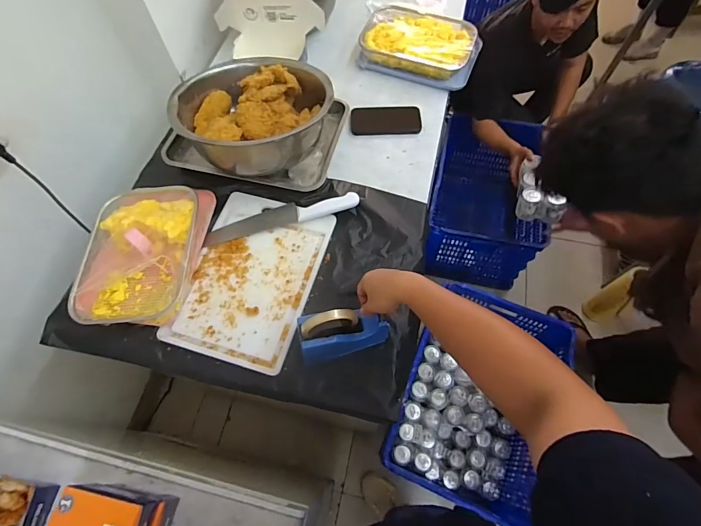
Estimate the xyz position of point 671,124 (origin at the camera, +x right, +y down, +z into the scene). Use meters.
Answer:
(0.412, -0.178, 0.483)

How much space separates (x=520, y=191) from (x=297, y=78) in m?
0.750

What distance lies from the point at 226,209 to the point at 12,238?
1.615 feet

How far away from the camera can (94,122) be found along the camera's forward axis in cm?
100.1

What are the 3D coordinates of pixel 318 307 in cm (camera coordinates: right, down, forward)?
(-6.3, 8.7, 73.6)

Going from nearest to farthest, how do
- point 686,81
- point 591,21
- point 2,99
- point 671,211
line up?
point 671,211
point 2,99
point 591,21
point 686,81

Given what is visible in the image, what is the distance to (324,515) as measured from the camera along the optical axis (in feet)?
4.087

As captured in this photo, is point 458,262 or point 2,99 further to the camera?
point 458,262

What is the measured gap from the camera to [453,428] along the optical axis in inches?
50.40

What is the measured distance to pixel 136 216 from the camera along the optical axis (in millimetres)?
770

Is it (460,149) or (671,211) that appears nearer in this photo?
(671,211)

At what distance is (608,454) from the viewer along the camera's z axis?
0.288 meters

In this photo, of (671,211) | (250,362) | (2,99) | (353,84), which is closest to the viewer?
(671,211)

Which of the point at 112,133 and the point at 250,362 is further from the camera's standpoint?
the point at 112,133

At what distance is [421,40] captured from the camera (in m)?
0.999

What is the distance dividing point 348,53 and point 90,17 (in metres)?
0.642

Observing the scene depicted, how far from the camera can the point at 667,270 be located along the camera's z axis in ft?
1.788

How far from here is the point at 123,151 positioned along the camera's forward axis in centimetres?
111.0

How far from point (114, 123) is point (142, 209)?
0.453 meters

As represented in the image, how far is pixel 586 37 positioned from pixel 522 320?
3.399ft

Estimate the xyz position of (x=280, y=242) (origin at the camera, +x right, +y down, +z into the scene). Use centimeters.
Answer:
(-14.6, -4.3, 77.9)

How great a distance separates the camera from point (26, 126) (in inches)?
32.51

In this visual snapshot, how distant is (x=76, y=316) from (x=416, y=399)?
98.8 centimetres
